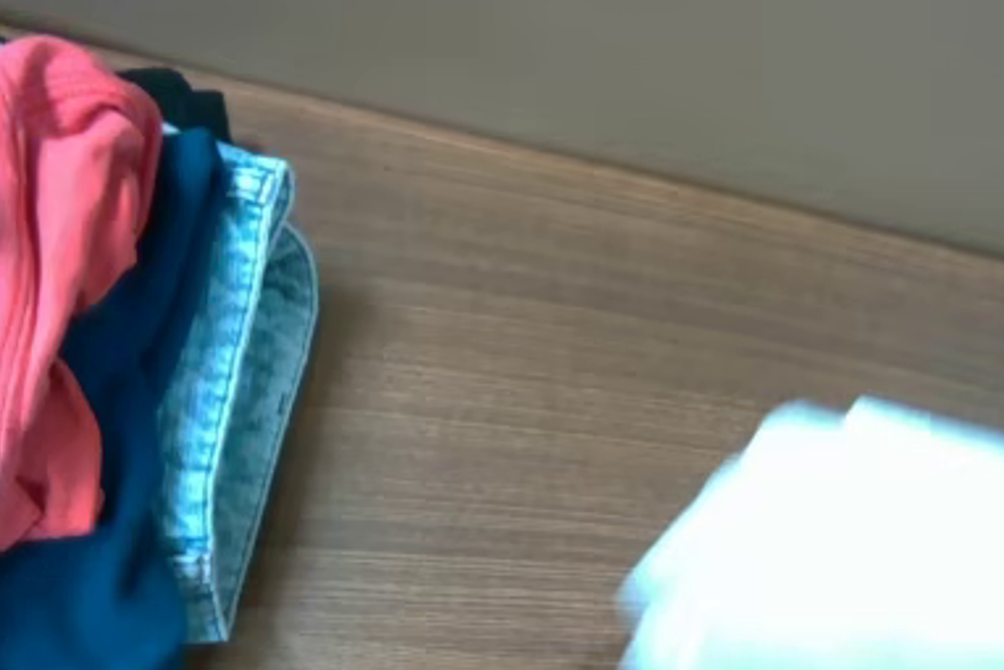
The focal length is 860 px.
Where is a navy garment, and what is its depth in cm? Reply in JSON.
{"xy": [53, 650], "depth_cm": 26.5}
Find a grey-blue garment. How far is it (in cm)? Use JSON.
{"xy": [229, 400], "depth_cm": 31.1}
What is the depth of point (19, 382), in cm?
23.4
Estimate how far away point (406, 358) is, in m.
0.41
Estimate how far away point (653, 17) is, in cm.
39.9
